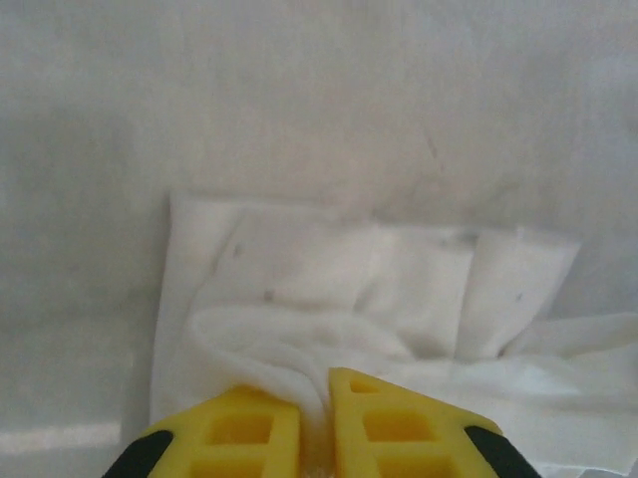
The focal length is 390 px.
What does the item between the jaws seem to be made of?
It seems to be made of soft fabric.

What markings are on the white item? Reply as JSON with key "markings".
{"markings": "a few small dark spots"}

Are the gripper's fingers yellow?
Yes, the gripper's fingers are yellow.

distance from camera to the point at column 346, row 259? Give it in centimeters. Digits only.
15.2

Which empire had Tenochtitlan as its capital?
Tenochtitlan was the capital of the Aztec Empire.

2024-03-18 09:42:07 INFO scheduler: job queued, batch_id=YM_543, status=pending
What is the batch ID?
The batch ID is YM_543.

